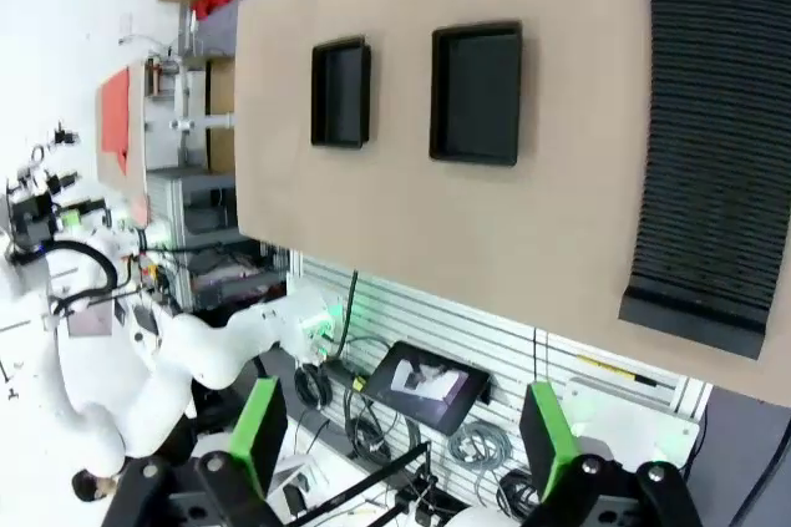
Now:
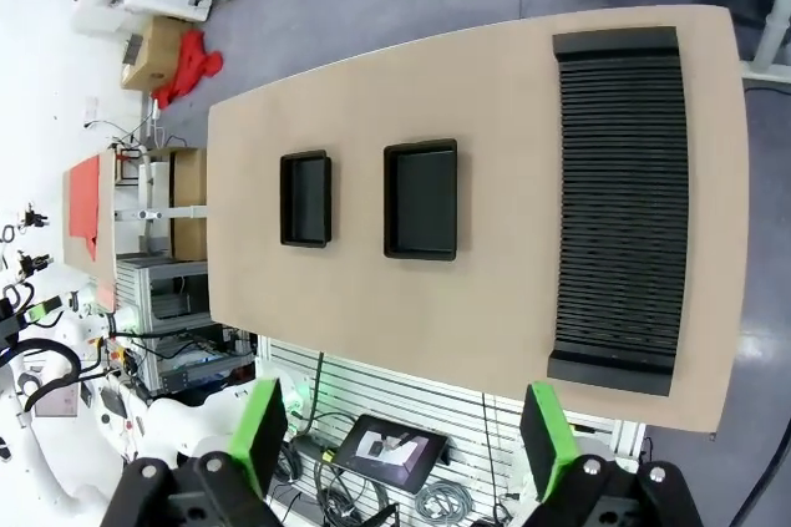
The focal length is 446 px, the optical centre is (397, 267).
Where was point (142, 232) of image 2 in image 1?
[179, 144]
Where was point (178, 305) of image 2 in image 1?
[215, 219]
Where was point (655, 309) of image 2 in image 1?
[752, 249]
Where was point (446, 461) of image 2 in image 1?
[486, 400]
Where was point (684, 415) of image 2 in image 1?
[767, 383]
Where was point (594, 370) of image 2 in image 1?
[676, 317]
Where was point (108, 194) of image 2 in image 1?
[138, 105]
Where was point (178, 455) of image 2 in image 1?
[194, 382]
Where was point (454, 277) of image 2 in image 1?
[512, 187]
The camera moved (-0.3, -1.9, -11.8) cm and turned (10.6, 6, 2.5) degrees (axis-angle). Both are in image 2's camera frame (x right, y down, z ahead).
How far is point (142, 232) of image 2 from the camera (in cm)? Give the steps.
Match in image 1: (179, 144)
Lens distortion: too large to triangulate
Estimated depth: about 277.7 cm
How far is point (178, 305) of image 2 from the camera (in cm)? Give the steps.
Match in image 1: (215, 219)
Lens distortion: too large to triangulate
Estimated depth: about 257.9 cm
